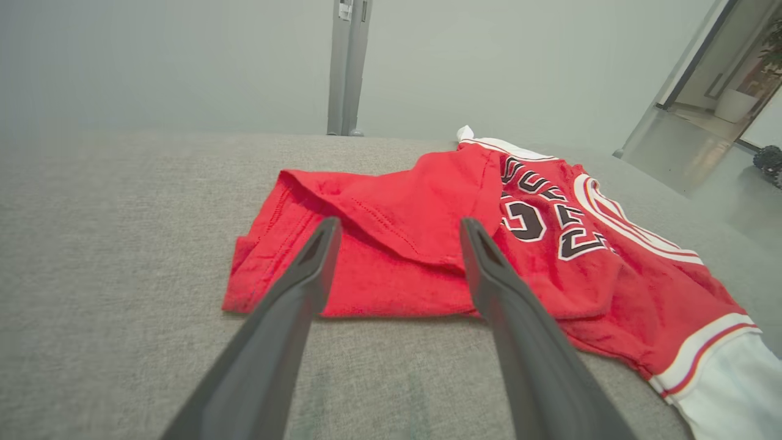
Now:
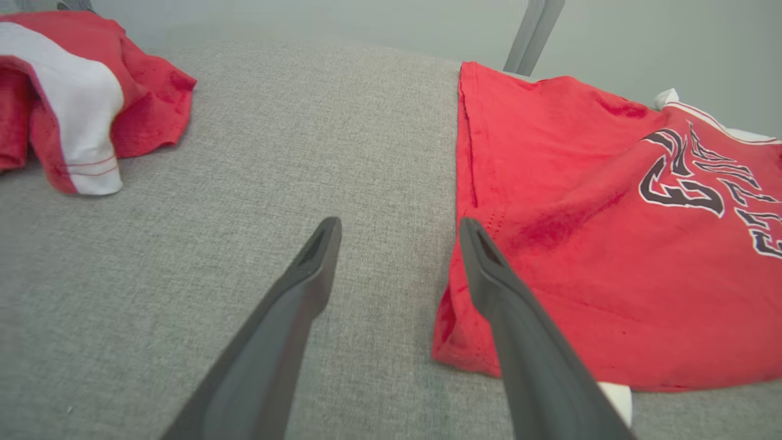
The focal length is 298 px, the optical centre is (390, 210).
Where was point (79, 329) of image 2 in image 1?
out of view
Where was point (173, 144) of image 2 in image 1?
out of view
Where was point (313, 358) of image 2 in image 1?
out of view
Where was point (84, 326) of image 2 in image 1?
out of view
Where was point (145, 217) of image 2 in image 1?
out of view
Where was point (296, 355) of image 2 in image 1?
on the gripper
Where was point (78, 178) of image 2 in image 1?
out of view
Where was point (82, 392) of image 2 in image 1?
out of view
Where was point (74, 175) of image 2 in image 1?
out of view
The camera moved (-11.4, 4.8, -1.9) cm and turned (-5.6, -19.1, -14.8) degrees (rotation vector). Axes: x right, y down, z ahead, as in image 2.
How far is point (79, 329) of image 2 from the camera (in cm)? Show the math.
Same point in image 1: out of view, so can't triangulate
Depth ≈ 11.6 cm
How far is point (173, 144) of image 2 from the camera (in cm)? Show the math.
Same point in image 1: out of view, so can't triangulate
Depth ≈ 18.4 cm
